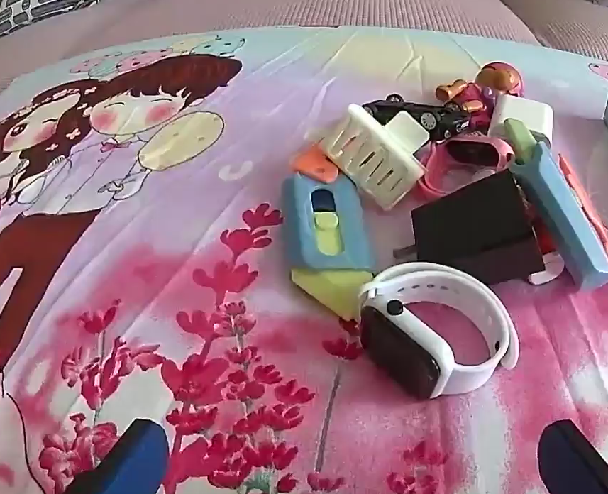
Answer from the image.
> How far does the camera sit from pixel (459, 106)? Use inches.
9.7 in
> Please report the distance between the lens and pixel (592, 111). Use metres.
0.300 m
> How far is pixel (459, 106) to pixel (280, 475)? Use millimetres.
226 mm
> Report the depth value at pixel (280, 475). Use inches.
5.2 in
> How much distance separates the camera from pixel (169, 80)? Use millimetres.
373 mm
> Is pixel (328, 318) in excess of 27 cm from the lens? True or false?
False
